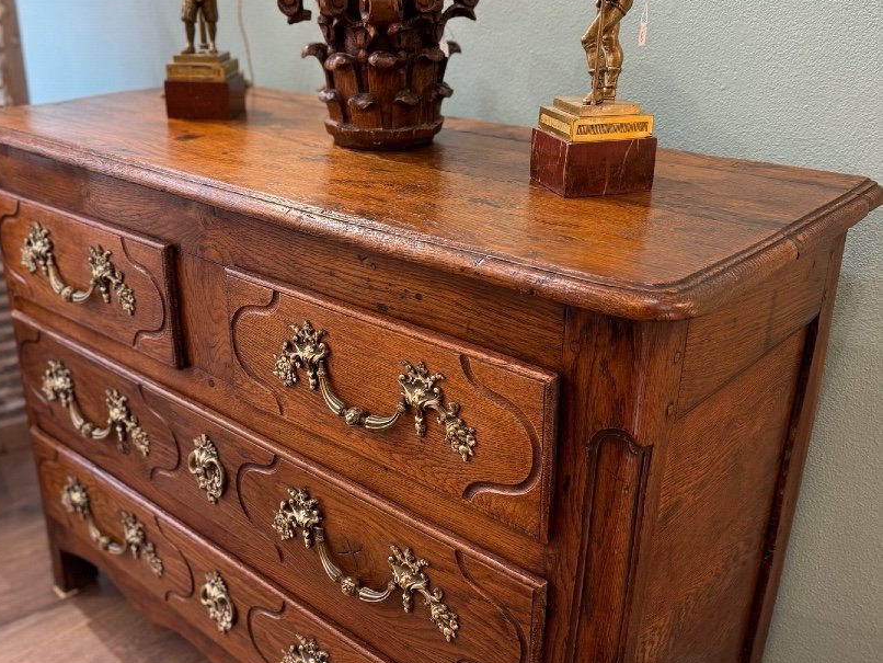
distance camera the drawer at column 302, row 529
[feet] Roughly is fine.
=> 6 ft
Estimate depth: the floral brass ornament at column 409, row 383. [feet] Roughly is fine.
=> 5 ft
